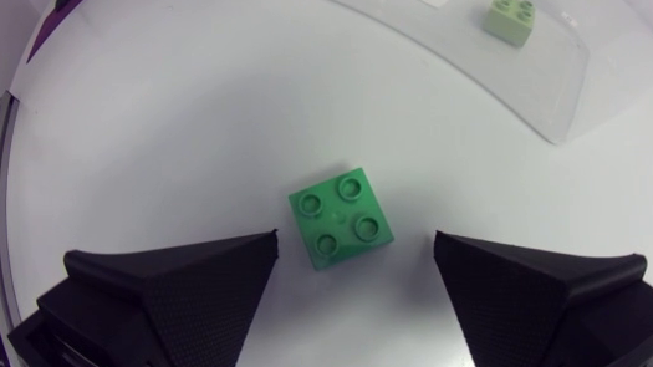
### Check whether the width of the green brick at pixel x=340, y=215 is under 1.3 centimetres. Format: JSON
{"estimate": false}

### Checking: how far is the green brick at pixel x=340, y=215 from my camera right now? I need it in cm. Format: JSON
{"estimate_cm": 10.4}

